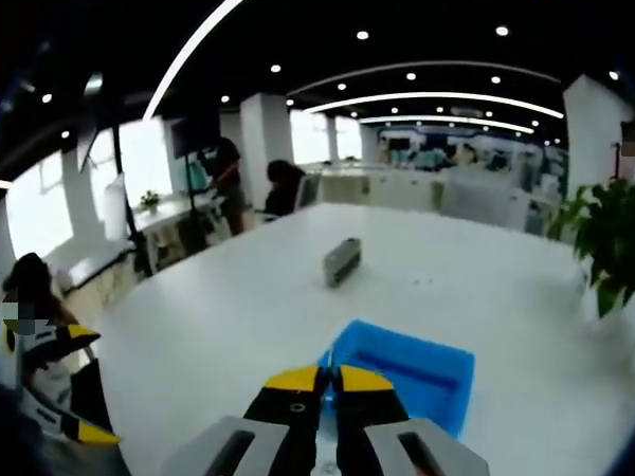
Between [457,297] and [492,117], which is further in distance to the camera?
[492,117]

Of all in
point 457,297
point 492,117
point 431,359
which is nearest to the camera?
point 431,359

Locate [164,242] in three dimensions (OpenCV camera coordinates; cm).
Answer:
(-207.9, 2.0, 254.6)

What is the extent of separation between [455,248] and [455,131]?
16.903 feet

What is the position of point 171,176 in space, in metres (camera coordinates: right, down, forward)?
(-2.721, -1.212, 3.466)

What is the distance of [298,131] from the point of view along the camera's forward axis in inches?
194.04

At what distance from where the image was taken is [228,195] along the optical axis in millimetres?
2385

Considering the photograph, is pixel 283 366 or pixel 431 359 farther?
pixel 283 366

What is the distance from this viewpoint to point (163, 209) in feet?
7.38

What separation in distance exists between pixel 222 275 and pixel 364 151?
17.490ft

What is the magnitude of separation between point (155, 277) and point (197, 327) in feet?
1.21

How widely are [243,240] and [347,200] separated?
3053mm

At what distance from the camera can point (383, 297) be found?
402mm

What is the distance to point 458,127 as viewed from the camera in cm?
415.6

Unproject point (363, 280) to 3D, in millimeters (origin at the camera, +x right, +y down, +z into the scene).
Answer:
(98, 91, 466)

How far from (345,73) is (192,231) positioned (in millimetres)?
3380

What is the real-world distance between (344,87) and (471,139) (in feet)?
10.05

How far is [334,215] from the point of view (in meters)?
0.96

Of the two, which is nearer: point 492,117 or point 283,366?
point 283,366

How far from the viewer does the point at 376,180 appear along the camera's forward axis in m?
2.59

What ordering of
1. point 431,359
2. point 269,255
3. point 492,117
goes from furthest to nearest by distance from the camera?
point 492,117 → point 269,255 → point 431,359

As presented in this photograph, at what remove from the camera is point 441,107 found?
4056 millimetres

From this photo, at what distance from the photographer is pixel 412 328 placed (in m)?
0.32
